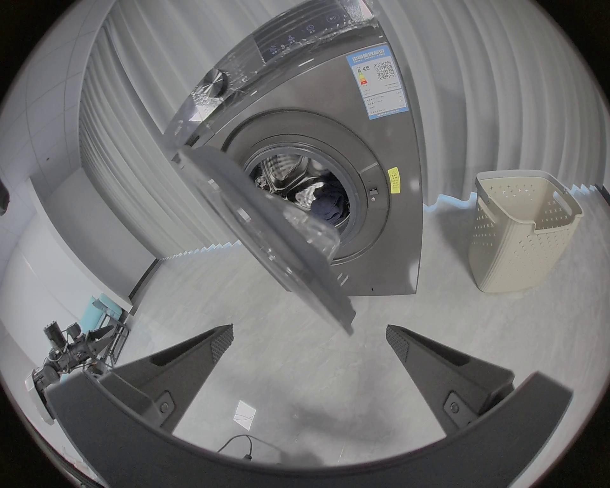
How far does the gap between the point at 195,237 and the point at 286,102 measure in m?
1.91

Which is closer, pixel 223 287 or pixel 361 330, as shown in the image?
pixel 361 330

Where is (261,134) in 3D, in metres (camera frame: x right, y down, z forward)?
(-0.090, -0.225, 0.295)

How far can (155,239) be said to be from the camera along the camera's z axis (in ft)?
6.37

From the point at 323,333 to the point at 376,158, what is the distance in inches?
24.35

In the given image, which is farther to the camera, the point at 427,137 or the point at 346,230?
the point at 427,137

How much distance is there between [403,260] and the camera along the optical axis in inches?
16.73

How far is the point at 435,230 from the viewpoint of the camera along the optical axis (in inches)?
27.33

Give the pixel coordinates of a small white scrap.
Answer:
(245, 413)

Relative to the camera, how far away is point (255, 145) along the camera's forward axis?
0.32 meters

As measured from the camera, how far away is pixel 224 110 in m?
0.26

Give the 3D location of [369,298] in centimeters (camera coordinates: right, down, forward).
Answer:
(26.1, 22.1, 63.0)

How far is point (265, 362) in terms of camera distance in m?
0.60

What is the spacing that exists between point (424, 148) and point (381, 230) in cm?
60.4

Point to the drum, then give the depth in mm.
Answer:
[312,190], 693 mm

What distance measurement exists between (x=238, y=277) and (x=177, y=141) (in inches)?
38.44

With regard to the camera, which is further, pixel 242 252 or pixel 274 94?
pixel 242 252

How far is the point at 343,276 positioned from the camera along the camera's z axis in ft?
1.86

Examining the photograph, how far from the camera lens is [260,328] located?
745 millimetres
